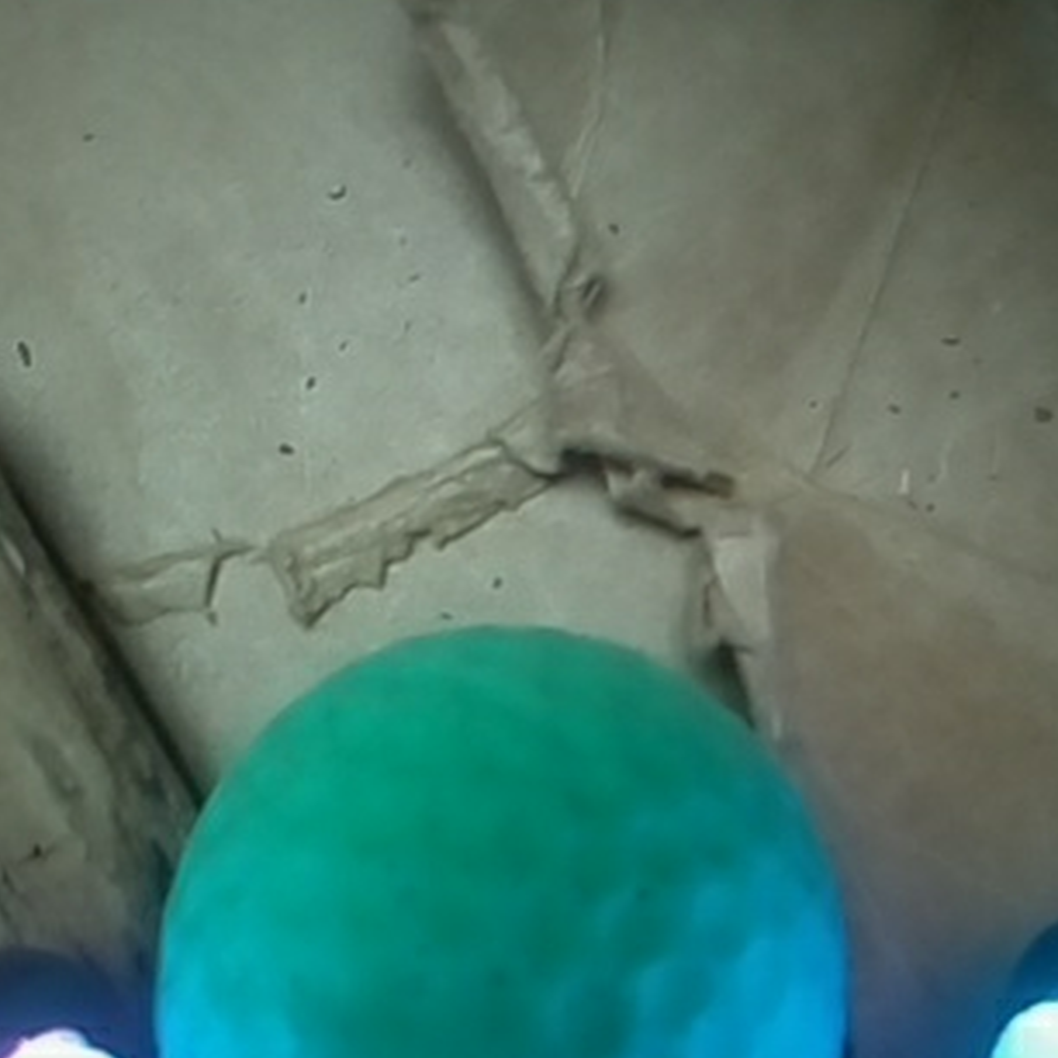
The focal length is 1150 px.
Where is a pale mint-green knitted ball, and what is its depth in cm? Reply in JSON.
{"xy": [485, 990], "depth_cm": 5.3}
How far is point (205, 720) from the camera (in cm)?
8.4
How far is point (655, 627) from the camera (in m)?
0.088
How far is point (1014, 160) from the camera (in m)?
0.092
